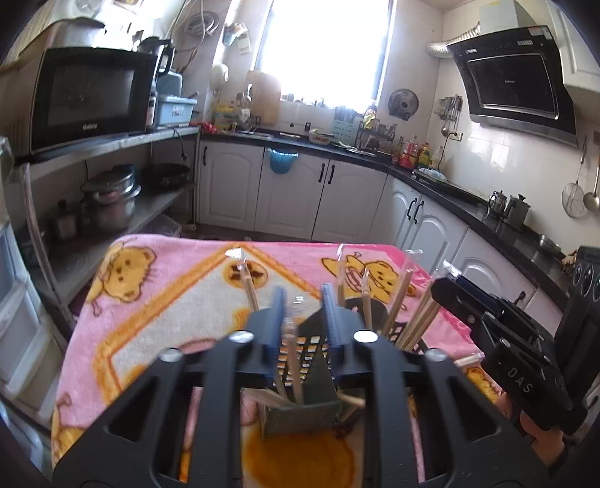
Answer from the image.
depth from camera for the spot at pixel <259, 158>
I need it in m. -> around 1.372 m
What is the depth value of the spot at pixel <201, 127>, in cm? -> around 122.7 cm
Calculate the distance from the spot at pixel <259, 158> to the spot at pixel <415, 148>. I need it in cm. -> around 117.8 cm
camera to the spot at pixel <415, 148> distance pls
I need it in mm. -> around 1538 mm
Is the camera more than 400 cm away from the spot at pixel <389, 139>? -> no
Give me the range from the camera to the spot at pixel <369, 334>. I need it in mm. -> around 78 mm
